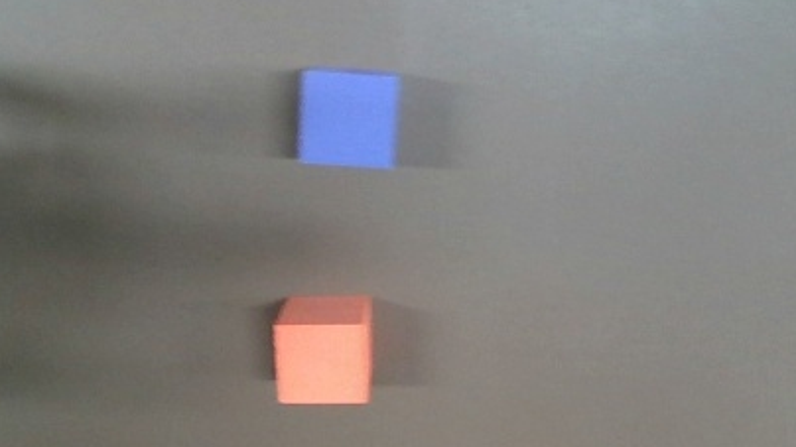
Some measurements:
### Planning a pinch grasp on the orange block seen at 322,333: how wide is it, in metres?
0.067 m

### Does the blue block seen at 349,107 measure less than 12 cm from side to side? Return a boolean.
True

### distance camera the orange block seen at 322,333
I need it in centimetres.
52.7 cm

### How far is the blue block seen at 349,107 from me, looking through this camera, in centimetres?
48.4 cm

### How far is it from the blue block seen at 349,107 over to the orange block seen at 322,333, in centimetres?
15.8 cm

